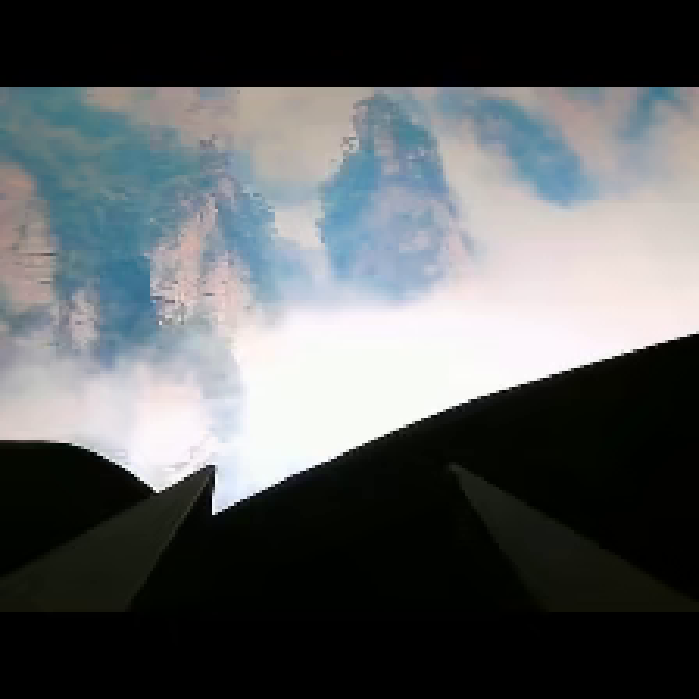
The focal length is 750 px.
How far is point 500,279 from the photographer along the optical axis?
0.50 meters

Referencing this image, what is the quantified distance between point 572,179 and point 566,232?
4.4 cm

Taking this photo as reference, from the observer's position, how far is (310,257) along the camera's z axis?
0.53 meters

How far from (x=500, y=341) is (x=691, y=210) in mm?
162

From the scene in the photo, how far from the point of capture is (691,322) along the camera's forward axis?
0.47 metres

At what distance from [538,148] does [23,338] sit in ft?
1.28

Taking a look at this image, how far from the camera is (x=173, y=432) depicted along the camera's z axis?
1.596ft

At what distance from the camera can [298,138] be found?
0.57 metres

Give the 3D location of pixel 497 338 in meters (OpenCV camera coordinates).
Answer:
(0.110, -0.015, 0.483)

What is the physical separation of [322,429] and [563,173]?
0.818 ft

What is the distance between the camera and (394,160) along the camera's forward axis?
1.807ft

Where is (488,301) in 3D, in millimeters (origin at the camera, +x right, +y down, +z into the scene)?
(107, -40, 495)

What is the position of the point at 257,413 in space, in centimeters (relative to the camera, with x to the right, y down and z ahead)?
(-4.4, 3.3, 48.5)

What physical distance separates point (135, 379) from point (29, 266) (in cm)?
13.3

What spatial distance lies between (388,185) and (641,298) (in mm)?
190

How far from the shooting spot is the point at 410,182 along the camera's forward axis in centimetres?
54.1

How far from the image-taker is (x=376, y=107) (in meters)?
0.57

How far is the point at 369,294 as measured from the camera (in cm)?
50.9
